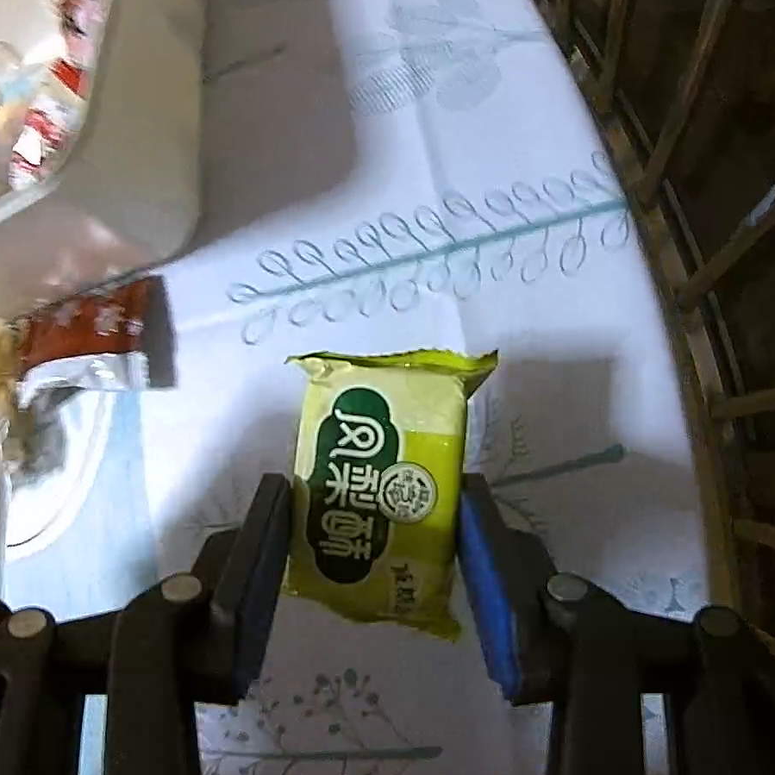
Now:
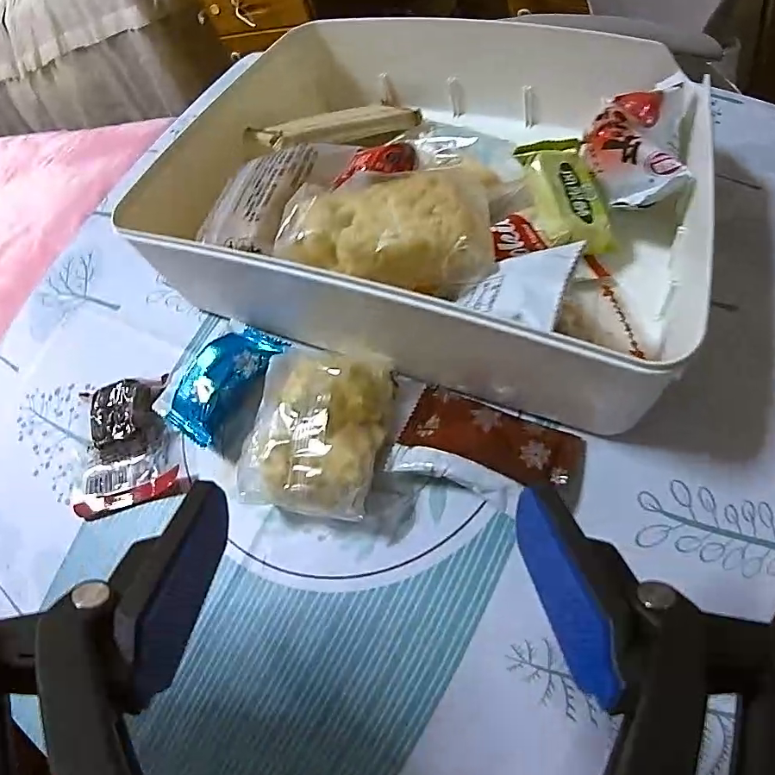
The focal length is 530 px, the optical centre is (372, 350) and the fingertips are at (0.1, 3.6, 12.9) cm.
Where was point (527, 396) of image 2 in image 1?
[75, 272]
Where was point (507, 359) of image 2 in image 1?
[23, 250]
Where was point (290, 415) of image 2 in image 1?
out of view
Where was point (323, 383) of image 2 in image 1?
out of view
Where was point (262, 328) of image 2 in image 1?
out of view
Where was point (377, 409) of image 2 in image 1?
[1, 365]
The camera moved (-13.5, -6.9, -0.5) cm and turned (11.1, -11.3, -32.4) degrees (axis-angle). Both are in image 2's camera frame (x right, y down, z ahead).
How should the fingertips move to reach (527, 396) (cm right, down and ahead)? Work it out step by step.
In image 1: (75, 272)
Lens distortion: too large to triangulate
Estimated depth ≈ 23.4 cm
Right of the camera ≈ 7.1 cm
Down from the camera ≈ 2.1 cm
Offset = (right, down, depth) − fingertips = (7.1, 2.1, 23.4) − (0.1, 3.6, 12.9) = (7.0, -1.5, 10.5) cm
Is that point where the fingertips would close? no
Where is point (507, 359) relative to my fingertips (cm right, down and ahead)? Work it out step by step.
In image 1: (23, 250)
Lens distortion: too large to triangulate
Estimated depth ≈ 20.7 cm
Right of the camera = (x − centre x) × depth / focal length = (507 − 372) × 20.7 / 530 = 5.3 cm
Down from the camera = (y − centre y) × depth / focal length = (359 − 350) × 20.7 / 530 = 0.4 cm
Offset = (right, down, depth) − fingertips = (5.3, 0.4, 20.7) − (0.1, 3.6, 12.9) = (5.2, -3.2, 7.8) cm
Is that point where the fingertips would close? no
